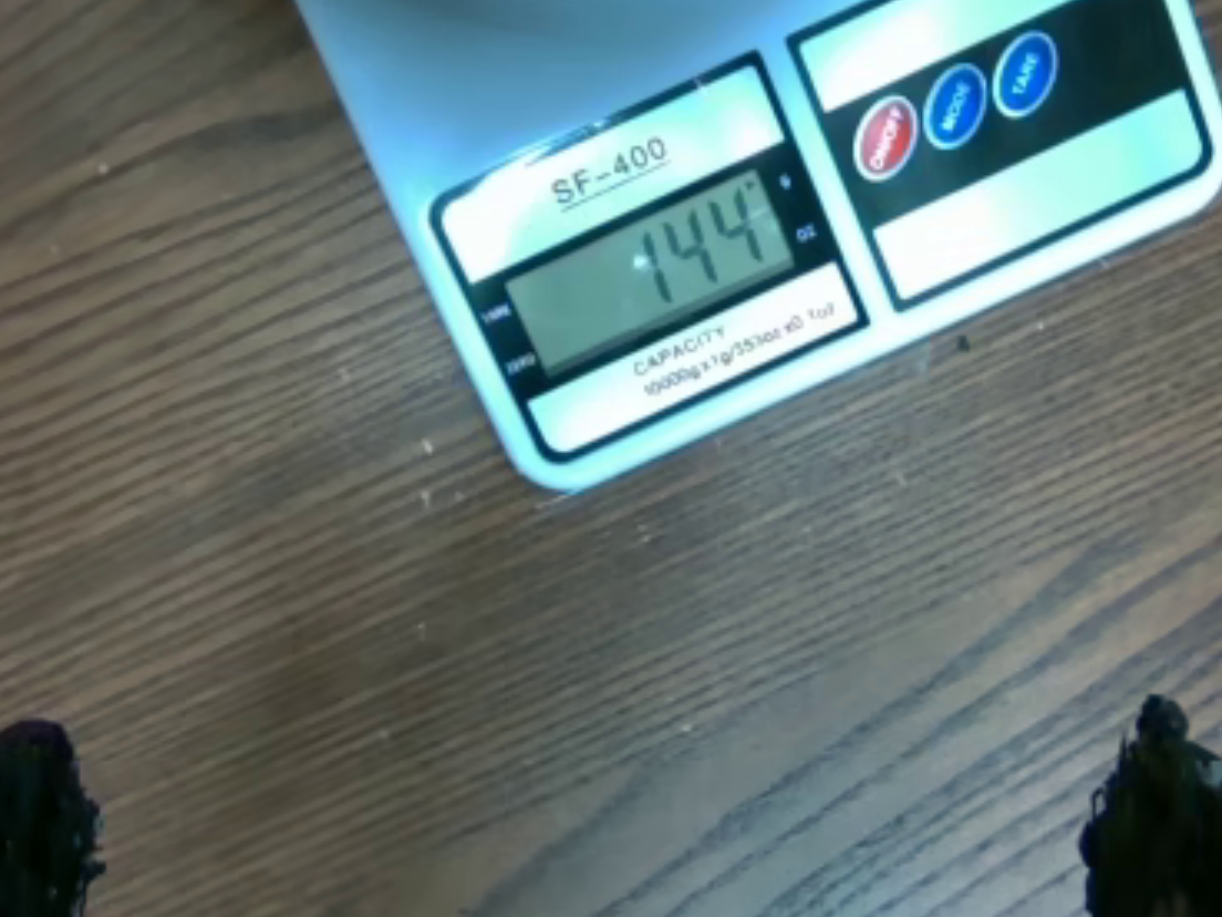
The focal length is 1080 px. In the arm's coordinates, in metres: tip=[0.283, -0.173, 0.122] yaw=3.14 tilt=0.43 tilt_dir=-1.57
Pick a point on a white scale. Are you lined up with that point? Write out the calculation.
White scale: pixel (738, 164)
Spot straight below the gripper: (611, 551)
Gap right in the image ≈ 0.023 m
Gap up in the image ≈ 0.077 m
Image right, in the arm's axes = (cos(yaw), sin(yaw)) = (cos(3.14), sin(3.14)) = (-1.000, 0.002)
Image up, in the arm's axes = (-sin(yaw), cos(yaw)) = (-0.002, -1.000)
Move = gap right × image right + gap up × image up = 0.023 × (-1.000, 0.002) + 0.077 × (-0.002, -1.000) = (-0.023, -0.077) m
New position = tip + move = (0.283, -0.173) + (-0.023, -0.077) = (0.260, -0.250) m
Distance to move = √((-0.023)² + (-0.077)²) = 0.080 m
Lined up (within 0.02 m)? 0.080 ≥ 0.02, so no
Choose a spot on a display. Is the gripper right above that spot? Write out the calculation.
Display: pixel (689, 254)
Spot straight below the gripper: (611, 551)
Gap right in the image ≈ 0.014 m
Gap up in the image ≈ 0.060 m
Image right, in the arm's axes = (cos(yaw), sin(yaw)) = (cos(3.14), sin(3.14)) = (-1.000, 0.002)
Image up, in the arm's axes = (-sin(yaw), cos(yaw)) = (-0.002, -1.000)
Move = gap right × image right + gap up × image up = 0.014 × (-1.000, 0.002) + 0.060 × (-0.002, -1.000) = (-0.014, -0.060) m
New position = tip + move = (0.283, -0.173) + (-0.014, -0.060) = (0.269, -0.233) m
Distance to move = √((-0.014)² + (-0.060)²) = 0.062 m
Lined up (within 0.02 m)? 0.062 ≥ 0.02, so no
